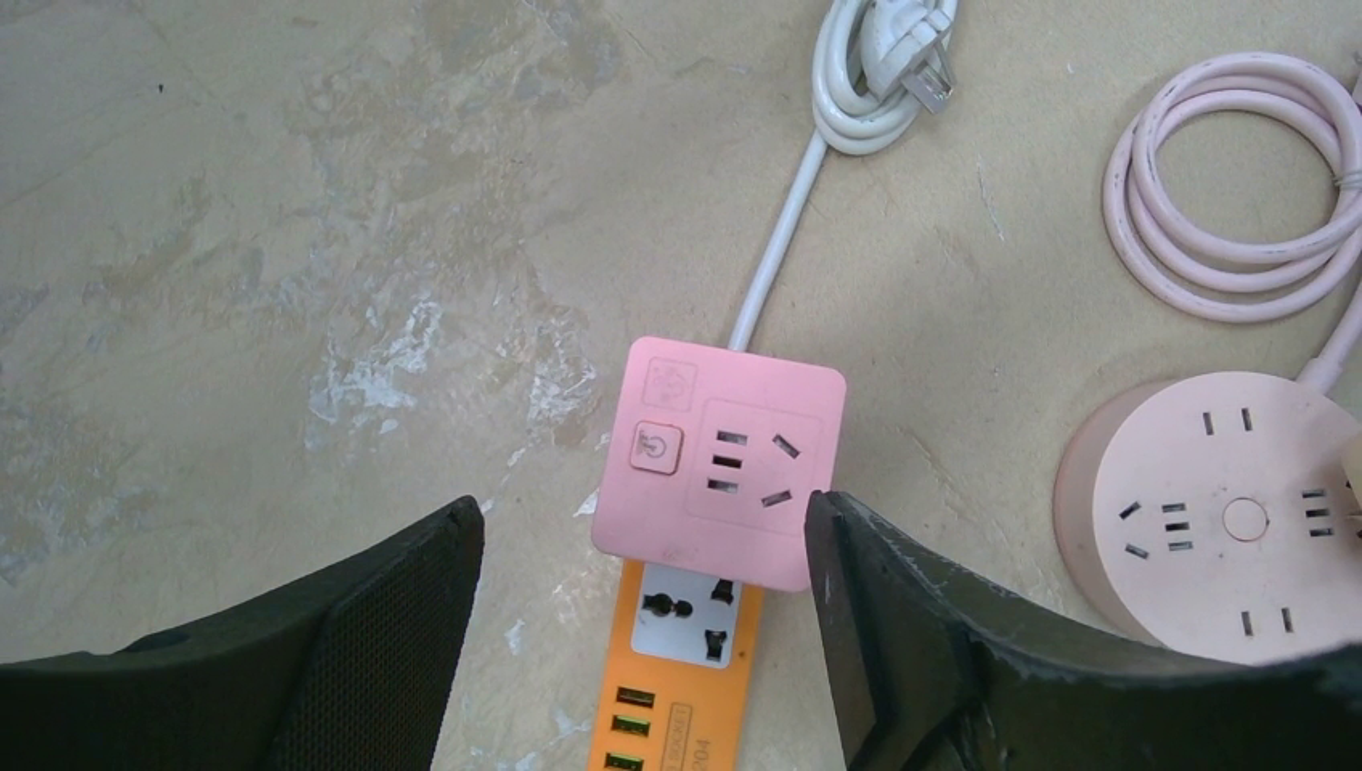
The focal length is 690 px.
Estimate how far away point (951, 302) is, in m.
0.270
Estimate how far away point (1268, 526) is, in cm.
22.7
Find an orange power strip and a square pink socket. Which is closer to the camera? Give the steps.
Orange power strip: pixel (668, 713), depth ~ 22.8 cm
Square pink socket: pixel (721, 458), depth ~ 17.9 cm
Compare the depths: 17.9 < 22.8
Closer to the camera: square pink socket
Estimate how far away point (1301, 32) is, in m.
0.273
